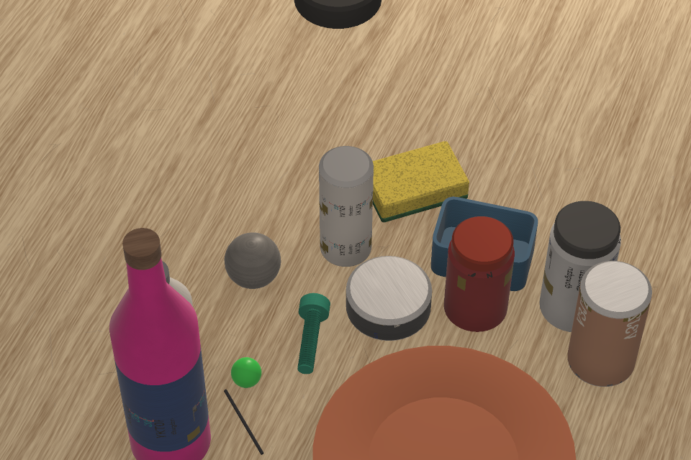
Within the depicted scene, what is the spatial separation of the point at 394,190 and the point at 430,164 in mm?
52

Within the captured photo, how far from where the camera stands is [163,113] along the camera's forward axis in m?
1.851

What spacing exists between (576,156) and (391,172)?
20.9cm

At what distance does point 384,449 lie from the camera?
158.0 cm

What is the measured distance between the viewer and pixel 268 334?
1.667m

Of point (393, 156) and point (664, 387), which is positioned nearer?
point (664, 387)

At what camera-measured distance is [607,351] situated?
1579 millimetres

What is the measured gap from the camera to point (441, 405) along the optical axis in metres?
1.611

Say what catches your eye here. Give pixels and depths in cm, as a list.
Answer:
- sponge [417,181]: 175.6 cm
- can [345,205]: 163.8 cm

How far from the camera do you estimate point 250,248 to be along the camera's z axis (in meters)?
1.663

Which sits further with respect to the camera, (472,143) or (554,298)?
(472,143)

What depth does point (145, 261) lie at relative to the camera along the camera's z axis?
1352mm

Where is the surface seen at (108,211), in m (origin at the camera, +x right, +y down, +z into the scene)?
(-0.248, -0.019, 1.765)

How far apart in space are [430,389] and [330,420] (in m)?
0.105

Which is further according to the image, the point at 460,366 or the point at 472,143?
the point at 472,143

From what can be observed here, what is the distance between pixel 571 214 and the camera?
159.1 cm

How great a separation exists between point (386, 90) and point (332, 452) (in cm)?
47.9

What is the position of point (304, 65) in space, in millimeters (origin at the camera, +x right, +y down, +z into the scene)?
(-47, -185, 1898)
